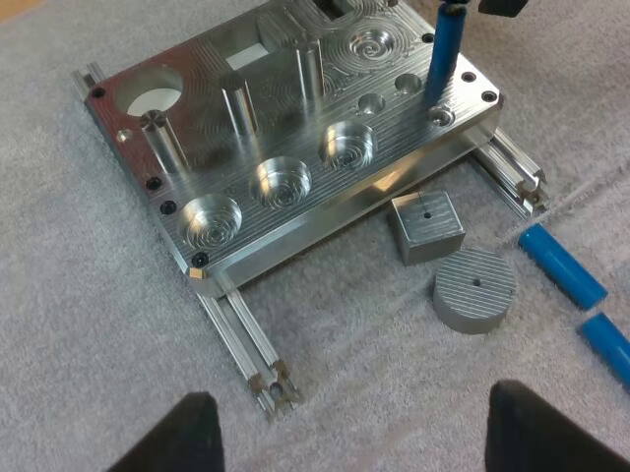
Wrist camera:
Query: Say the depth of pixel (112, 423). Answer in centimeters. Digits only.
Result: 37.7
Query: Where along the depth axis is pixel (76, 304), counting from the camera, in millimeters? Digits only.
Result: 418
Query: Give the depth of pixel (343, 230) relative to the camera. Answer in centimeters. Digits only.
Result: 43.3
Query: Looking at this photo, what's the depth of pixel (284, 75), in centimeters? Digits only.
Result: 43.0
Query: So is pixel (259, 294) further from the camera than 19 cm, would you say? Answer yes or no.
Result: Yes.
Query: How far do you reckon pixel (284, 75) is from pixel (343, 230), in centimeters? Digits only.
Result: 11.9
